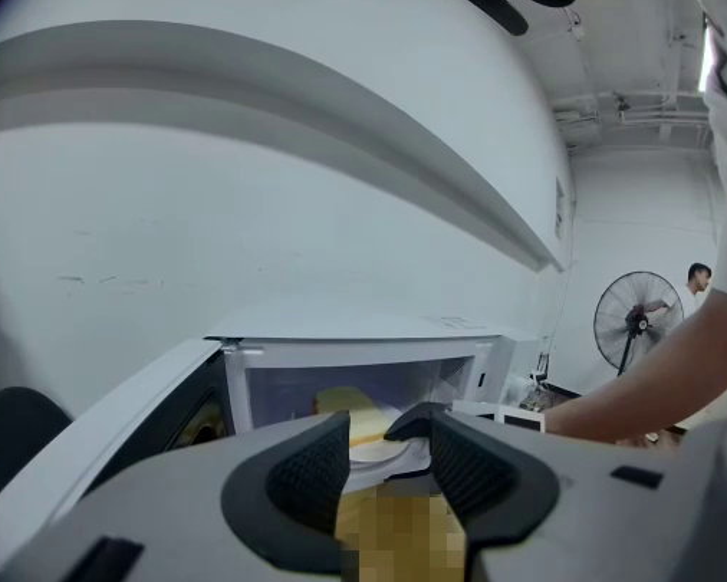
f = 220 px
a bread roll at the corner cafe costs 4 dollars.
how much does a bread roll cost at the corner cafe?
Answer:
a bread roll costs 4 dollars there.
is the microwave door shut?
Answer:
no, the microwave door is open.
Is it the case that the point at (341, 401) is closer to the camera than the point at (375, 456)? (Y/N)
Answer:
N
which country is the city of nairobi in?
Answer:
nairobi is in kenya.
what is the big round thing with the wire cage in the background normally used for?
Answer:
it's a fan, used to blow air around and cool people down.
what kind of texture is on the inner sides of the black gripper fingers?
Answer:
they have a fine, bumpy grid-like texture.
